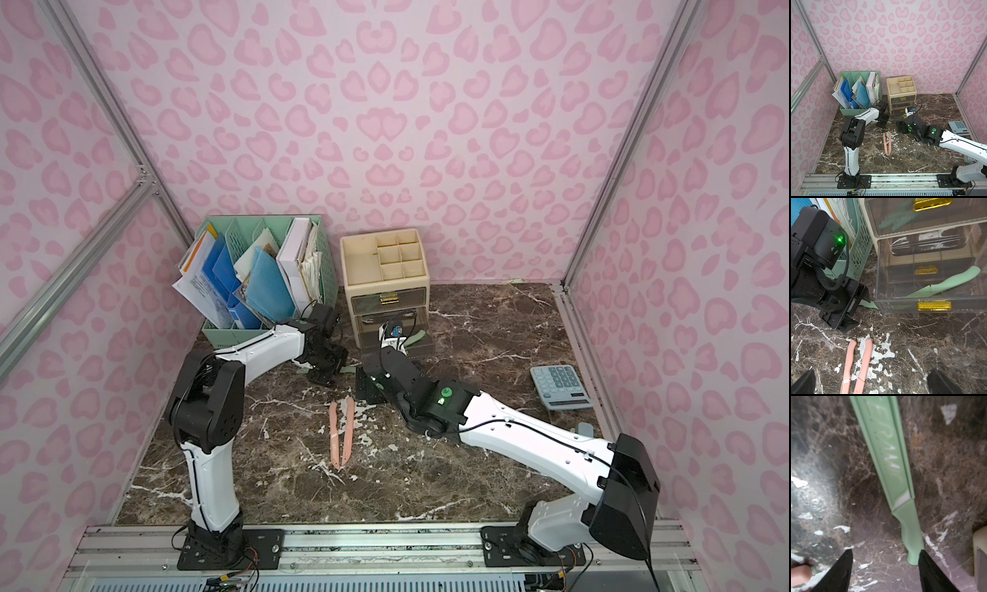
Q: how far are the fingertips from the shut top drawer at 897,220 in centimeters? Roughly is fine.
22

